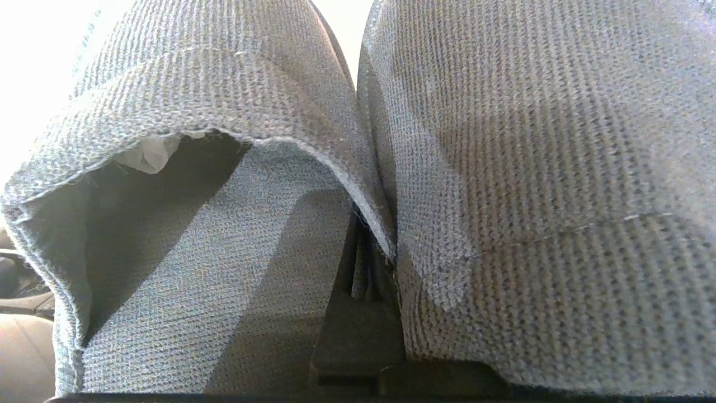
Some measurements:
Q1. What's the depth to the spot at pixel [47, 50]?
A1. ~40.8 centimetres.

